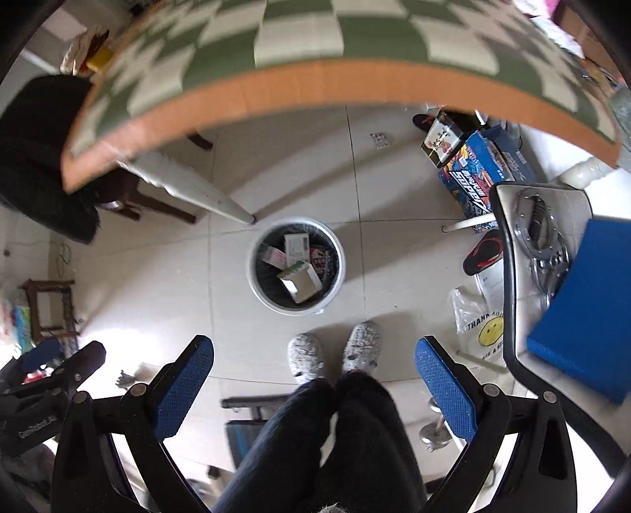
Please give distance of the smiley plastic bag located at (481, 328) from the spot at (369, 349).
408 millimeters

